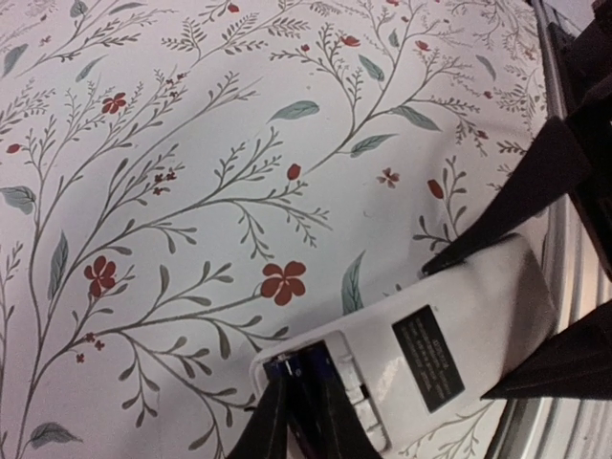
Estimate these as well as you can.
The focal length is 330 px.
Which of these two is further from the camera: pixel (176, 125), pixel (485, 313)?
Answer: pixel (176, 125)
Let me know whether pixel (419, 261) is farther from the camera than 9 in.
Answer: no
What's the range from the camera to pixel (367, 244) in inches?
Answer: about 5.3 in
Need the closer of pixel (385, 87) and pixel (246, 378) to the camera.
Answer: pixel (246, 378)
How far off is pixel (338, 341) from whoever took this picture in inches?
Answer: about 4.1 in
